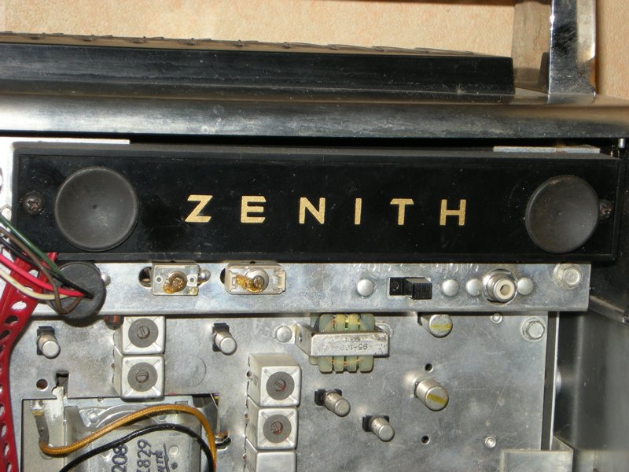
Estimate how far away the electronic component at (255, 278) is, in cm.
62.7
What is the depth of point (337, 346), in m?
0.601
